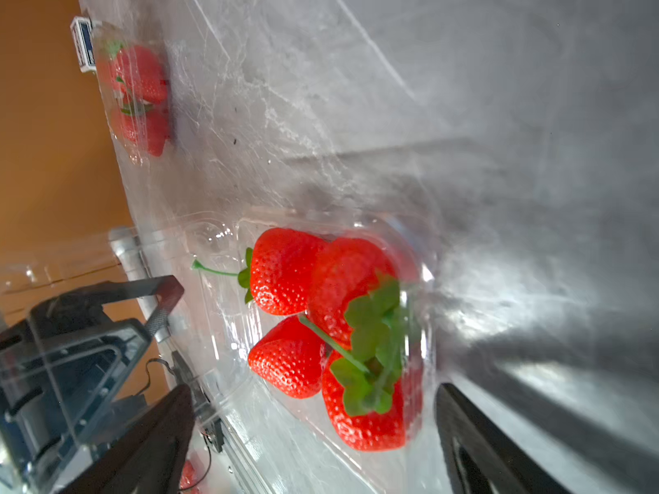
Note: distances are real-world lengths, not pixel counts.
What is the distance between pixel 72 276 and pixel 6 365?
0.582 m

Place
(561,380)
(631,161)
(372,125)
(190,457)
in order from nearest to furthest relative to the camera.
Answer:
(631,161)
(561,380)
(372,125)
(190,457)

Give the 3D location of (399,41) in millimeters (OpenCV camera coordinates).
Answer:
(23, -63, 91)

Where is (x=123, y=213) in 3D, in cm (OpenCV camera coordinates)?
(-44.9, -6.8, 57.5)

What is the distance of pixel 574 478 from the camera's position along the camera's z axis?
0.089m

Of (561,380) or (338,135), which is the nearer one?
(561,380)

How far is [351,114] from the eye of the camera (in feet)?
0.366

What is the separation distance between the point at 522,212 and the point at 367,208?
54mm

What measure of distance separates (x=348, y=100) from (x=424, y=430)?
0.135m

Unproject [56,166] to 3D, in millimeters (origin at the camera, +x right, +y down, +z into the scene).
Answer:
(-516, -142, 489)

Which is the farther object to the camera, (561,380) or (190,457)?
(190,457)

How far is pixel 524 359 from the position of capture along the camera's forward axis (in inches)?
3.53

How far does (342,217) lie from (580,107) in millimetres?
83

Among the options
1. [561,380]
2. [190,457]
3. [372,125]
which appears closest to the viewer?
[561,380]

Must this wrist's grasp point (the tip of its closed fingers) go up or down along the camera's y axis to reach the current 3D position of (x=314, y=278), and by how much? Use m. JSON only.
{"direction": "up", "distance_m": 0.037}

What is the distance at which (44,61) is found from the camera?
449 millimetres

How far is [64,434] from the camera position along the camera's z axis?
12.9 cm

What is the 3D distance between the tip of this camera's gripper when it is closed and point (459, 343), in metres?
0.055

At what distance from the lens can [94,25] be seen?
1.280 feet

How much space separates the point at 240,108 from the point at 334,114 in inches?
3.13

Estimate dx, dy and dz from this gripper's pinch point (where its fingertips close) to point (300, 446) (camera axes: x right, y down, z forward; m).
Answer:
(-0.018, 0.099, 0.126)

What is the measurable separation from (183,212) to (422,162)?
27.9 cm

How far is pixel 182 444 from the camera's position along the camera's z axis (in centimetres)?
8.8

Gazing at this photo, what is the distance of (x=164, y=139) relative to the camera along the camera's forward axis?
25.9 centimetres

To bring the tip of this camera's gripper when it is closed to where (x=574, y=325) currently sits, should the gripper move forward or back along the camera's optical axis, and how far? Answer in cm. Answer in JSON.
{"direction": "back", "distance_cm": 1.7}

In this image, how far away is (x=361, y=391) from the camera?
0.098 metres

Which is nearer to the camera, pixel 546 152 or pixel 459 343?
pixel 546 152
